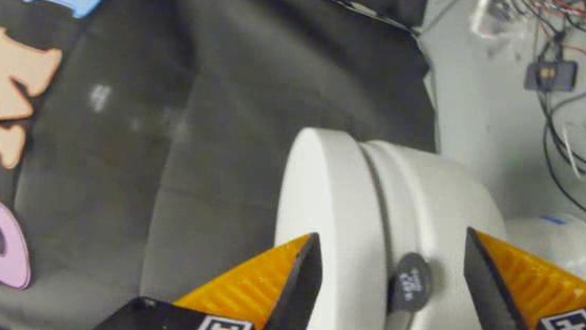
- depth reading for the spot at pixel column 179, row 26 (centimeters): 87
- depth reading for the spot at pixel column 117, row 44 (centimeters): 80
- the spot at pixel column 342, row 95 camera range (centimeters): 93
- larger camera distance the spot at pixel column 417, row 69 or the spot at pixel column 544, row 181: spot at pixel column 417, row 69
- range to the spot at pixel column 469, row 121 (centimeters): 60
- estimated 3D distance, the spot at pixel column 189, row 306 to the spot at pixel column 417, row 69 (centimeters): 106
- distance camera to the spot at pixel column 189, row 306 (centimeters): 10
- range the spot at pixel column 342, row 95 to the spot at pixel column 179, row 26 (centimeters): 52
